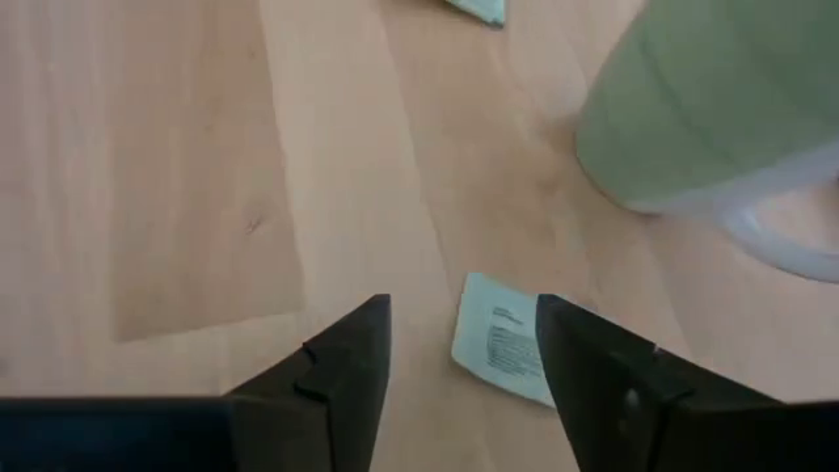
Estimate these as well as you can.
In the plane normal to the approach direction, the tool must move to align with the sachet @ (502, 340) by one inch to the right and one inch down.
